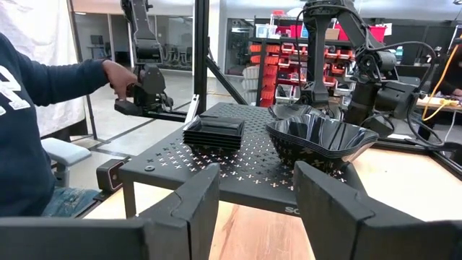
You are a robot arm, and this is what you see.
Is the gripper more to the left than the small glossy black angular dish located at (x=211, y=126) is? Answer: no
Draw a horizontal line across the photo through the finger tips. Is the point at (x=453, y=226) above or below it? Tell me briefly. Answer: In the photo, the point at (x=453, y=226) is below the finger tips.
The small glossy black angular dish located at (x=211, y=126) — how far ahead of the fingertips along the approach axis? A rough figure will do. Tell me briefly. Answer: Approximately 149 millimeters.
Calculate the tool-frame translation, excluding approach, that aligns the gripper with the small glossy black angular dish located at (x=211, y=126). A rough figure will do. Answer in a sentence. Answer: It's 34 millimeters to the left and 31 millimeters down.
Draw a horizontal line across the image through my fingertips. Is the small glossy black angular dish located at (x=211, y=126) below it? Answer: No.
